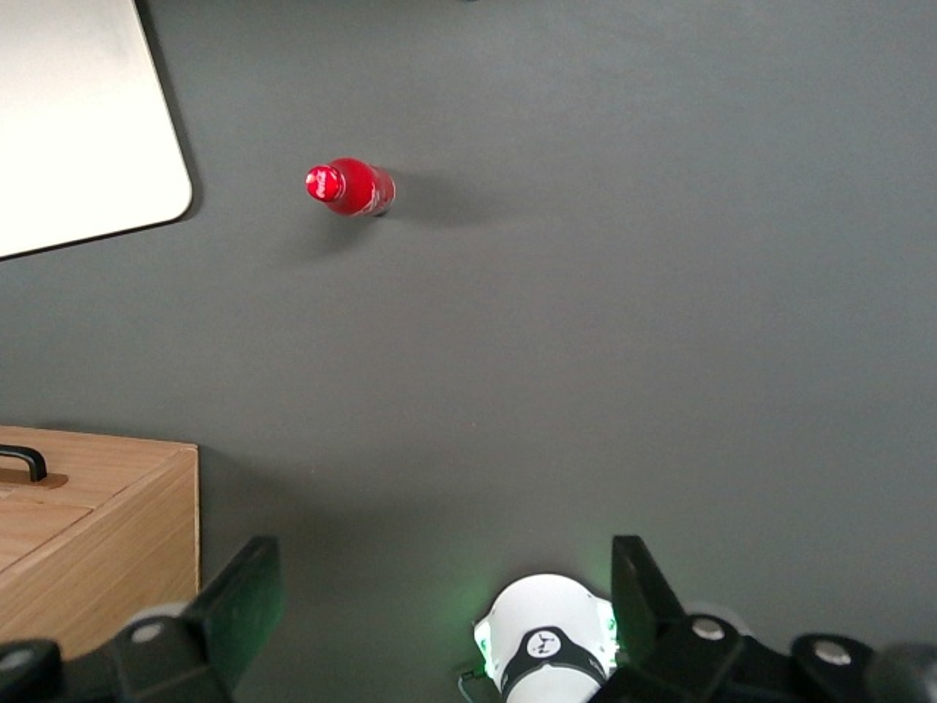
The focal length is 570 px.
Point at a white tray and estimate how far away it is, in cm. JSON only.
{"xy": [73, 119], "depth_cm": 61.3}
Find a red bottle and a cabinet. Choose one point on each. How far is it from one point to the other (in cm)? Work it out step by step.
Red bottle: at (349, 189), depth ≈ 50.2 cm
Cabinet: at (88, 529), depth ≈ 52.3 cm
Offset across the image ≈ 39.9 cm
Depth offset = 52.3 - 50.2 = 2.1 cm
Total distance = √(offset across the image² + depth offset²) = √(39.9² + 2.1²) = 40.0 cm
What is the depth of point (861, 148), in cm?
61.5
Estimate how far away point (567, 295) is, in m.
0.655
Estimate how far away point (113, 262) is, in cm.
64.7
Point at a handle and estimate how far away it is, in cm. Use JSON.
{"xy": [37, 465], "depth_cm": 58.3}
